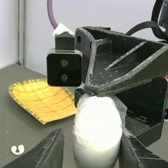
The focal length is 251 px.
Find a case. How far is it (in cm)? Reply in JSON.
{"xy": [97, 131], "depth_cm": 12.6}
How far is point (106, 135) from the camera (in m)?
0.12
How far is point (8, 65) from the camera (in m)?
0.97
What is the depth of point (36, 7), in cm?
89.1
